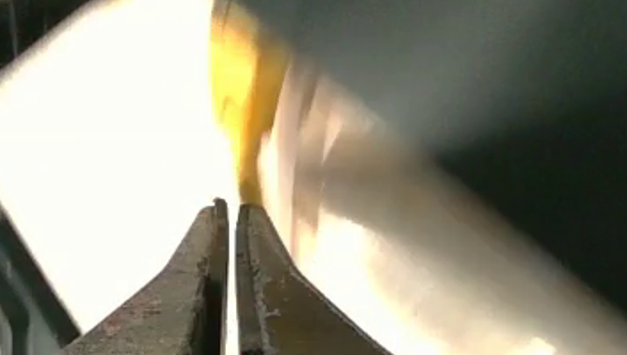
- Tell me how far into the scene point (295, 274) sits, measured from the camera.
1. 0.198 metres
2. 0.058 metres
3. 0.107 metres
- 3. 0.107 metres
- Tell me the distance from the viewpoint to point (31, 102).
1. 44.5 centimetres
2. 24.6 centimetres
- 2. 24.6 centimetres
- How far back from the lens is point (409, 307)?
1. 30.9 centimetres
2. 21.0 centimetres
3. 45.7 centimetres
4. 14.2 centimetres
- 4. 14.2 centimetres
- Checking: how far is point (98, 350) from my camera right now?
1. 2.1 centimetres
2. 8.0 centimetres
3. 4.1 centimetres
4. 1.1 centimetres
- 2. 8.0 centimetres
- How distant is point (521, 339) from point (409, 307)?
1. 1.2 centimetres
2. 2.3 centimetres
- 2. 2.3 centimetres
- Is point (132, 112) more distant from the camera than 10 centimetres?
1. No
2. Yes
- 2. Yes
